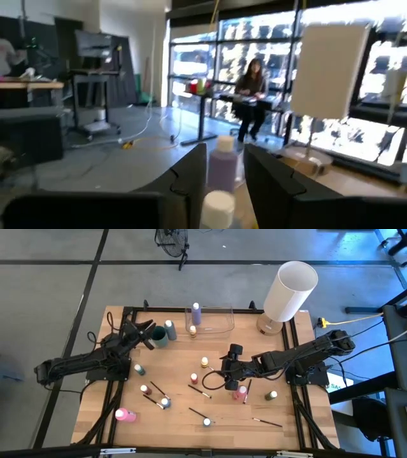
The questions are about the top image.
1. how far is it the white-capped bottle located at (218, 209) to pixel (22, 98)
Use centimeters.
Somewhere around 285.2 cm.
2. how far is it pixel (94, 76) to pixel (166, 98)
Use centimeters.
Somewhere around 237.3 cm.
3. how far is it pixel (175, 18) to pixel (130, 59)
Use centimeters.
Somewhere around 144.1 cm.
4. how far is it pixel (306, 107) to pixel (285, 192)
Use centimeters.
Somewhere around 58.8 cm.
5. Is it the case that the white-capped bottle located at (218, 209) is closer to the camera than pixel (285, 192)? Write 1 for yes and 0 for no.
0
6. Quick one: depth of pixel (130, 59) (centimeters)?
That's 466.9 cm.
